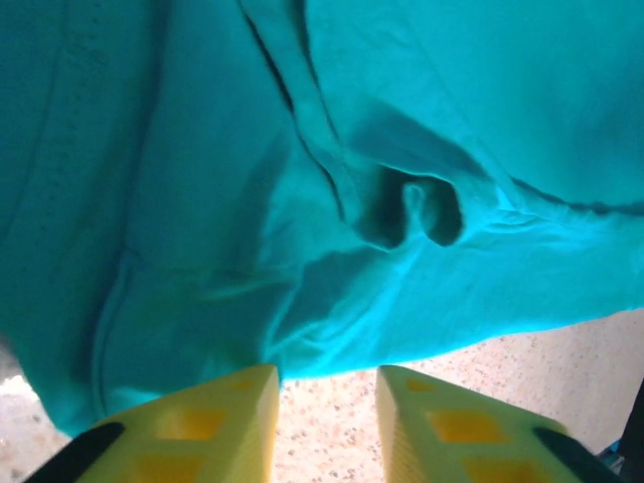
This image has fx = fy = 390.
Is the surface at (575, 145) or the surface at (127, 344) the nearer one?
surface at (127, 344)
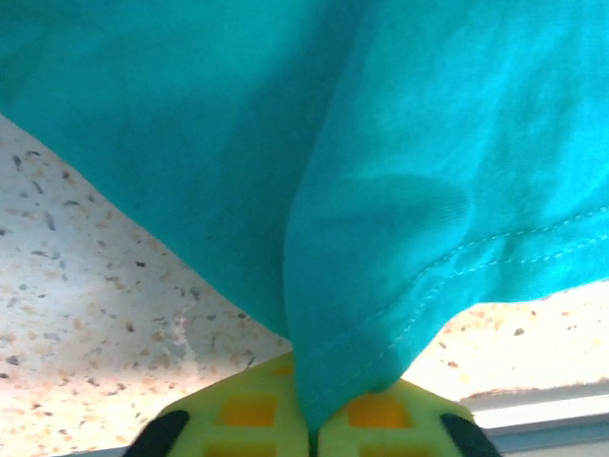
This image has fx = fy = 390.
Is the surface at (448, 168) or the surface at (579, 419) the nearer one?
surface at (448, 168)
